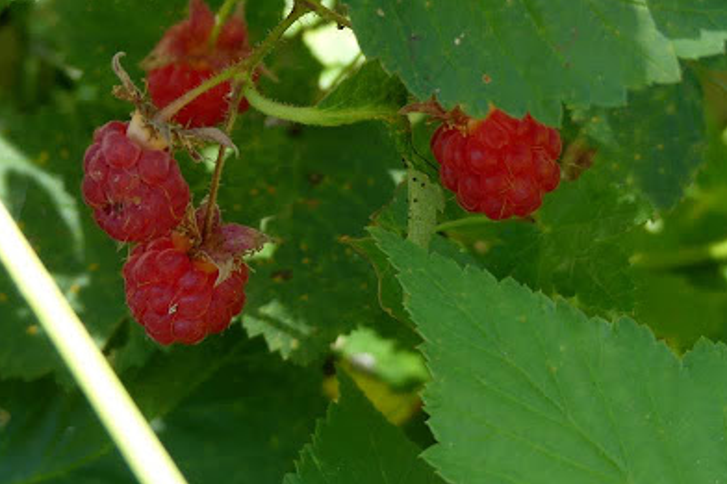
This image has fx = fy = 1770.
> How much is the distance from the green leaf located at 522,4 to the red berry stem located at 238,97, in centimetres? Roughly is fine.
3
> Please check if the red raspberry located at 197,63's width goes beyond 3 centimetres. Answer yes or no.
No
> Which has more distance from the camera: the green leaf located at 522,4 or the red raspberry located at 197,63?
red raspberry
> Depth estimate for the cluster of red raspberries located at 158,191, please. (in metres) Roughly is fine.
0.19
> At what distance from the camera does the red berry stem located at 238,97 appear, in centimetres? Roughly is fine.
20
